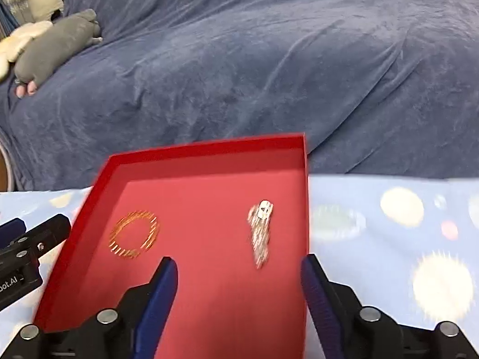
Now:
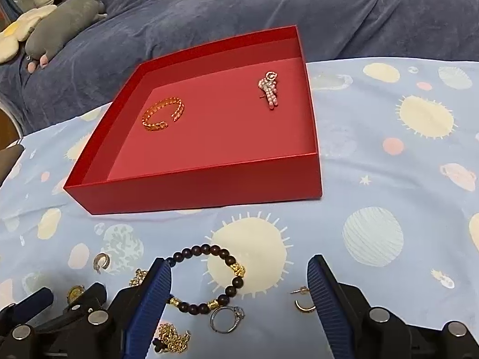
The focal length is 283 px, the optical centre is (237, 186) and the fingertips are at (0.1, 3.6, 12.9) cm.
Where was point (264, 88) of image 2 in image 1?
[254, 228]
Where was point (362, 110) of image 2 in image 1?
[371, 279]
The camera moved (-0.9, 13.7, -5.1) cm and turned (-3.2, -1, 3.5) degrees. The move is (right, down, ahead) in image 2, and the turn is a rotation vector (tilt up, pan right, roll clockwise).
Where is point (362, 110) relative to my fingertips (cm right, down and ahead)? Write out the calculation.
In image 1: (371, 279)
Lens distortion: too large to triangulate
Depth ≈ 26.3 cm
Right of the camera ≈ 12.9 cm
Down from the camera ≈ -7.9 cm
From the fingertips = (right, down, depth) − fingertips = (12.9, -7.9, 26.3) − (0.1, 3.6, 12.9) = (12.8, -11.5, 13.4) cm
Between the fingers? no
